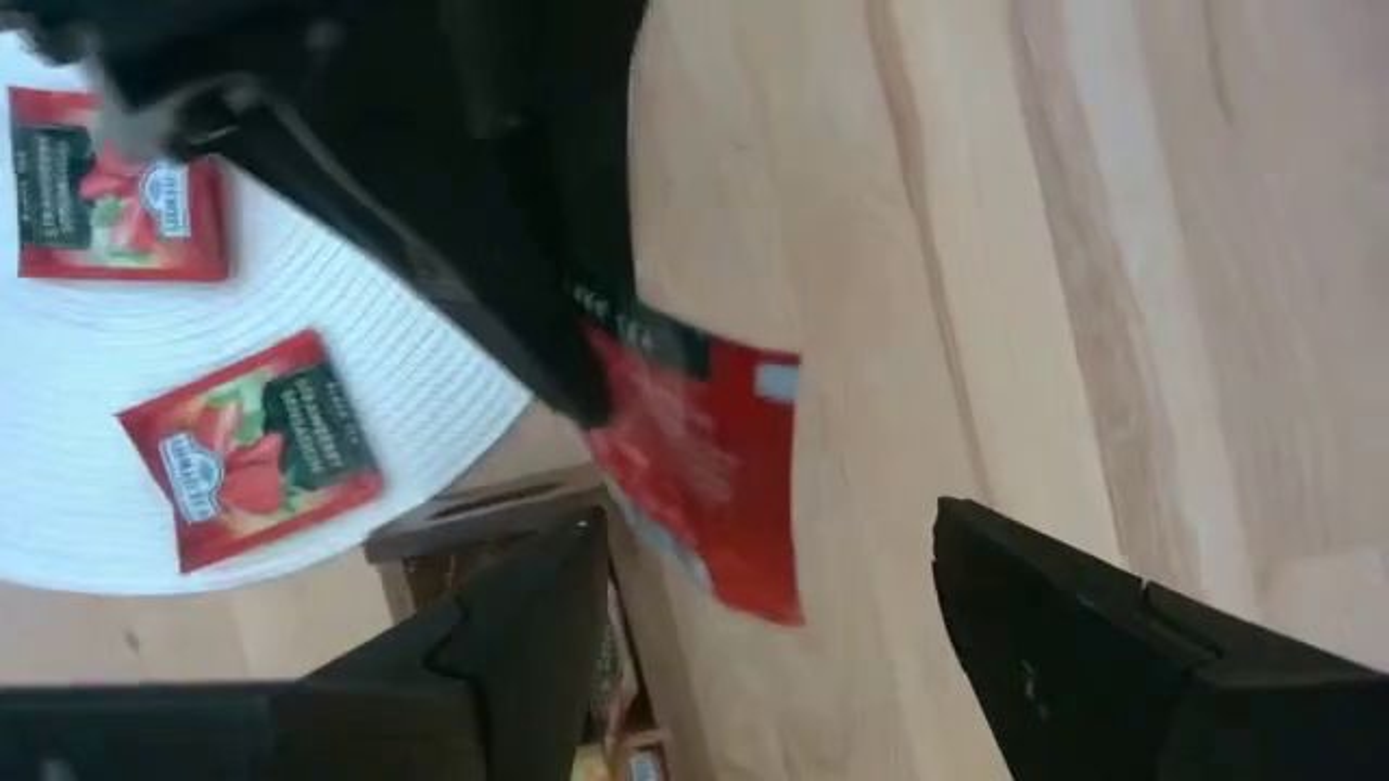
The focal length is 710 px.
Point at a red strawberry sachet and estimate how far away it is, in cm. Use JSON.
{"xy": [252, 447], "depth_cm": 25.4}
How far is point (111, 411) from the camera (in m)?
0.255
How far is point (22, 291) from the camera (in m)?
0.253
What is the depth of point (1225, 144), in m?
0.254
